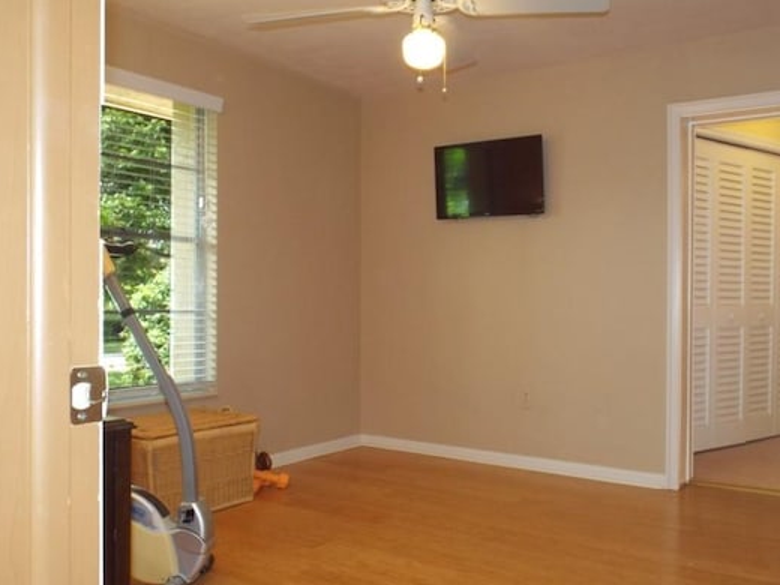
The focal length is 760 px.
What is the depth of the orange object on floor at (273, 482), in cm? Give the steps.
Endpoints: (252, 482), (289, 482)
Physical size ~ 20.8 cm
Apparent size = 289 - 252 = 37 px
Distance from the camera = focal length * physical size / apparent size = 760 * 20.8 / 37 = 427.2 cm
